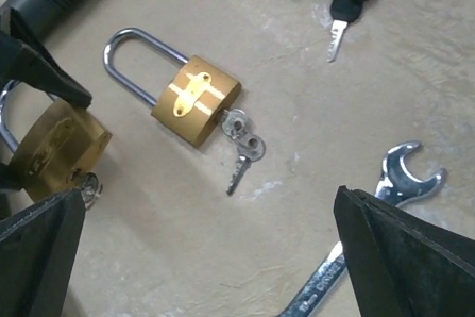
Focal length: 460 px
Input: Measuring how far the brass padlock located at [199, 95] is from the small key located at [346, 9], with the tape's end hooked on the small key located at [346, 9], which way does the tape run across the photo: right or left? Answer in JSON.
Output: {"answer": "left"}
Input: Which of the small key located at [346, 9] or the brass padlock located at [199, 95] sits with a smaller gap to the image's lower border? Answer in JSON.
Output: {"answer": "the brass padlock"}
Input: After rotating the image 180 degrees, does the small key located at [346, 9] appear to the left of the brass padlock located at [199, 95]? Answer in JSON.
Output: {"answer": "yes"}
